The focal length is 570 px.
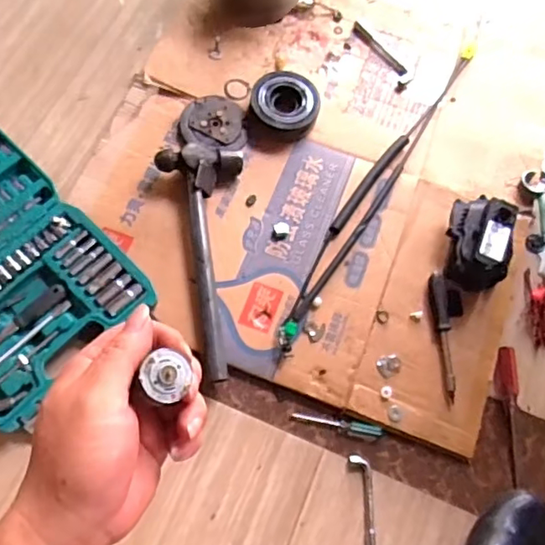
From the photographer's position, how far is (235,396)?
0.730 meters

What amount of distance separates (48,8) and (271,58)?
0.377 m

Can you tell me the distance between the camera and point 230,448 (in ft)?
2.310

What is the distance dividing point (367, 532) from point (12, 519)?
0.517 metres

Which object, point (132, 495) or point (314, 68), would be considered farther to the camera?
point (314, 68)

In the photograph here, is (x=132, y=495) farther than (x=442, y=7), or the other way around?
(x=442, y=7)

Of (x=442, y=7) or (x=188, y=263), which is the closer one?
(x=188, y=263)

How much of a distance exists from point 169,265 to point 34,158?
26.4 centimetres

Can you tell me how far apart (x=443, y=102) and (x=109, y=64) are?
53.4cm

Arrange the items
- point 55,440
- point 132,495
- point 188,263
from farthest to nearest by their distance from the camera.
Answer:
point 188,263 > point 132,495 > point 55,440

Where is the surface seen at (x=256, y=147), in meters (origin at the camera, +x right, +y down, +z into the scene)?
(-0.024, -0.186, 0.853)

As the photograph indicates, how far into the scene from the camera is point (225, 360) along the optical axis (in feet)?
2.356

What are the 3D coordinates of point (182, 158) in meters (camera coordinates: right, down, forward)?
(-0.124, -0.157, 0.785)

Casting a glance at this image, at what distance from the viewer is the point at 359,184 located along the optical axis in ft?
2.729

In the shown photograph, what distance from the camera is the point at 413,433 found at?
72.3 centimetres

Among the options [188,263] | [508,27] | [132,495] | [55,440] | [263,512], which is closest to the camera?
[55,440]

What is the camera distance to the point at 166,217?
80.3 cm

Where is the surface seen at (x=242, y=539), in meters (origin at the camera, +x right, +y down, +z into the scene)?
(-0.035, 0.315, 0.672)

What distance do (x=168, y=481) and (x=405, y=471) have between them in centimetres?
29.4

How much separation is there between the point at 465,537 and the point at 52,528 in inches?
22.95

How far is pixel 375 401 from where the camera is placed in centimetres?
72.9

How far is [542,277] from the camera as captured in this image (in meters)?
0.824

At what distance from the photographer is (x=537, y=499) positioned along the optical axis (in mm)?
686
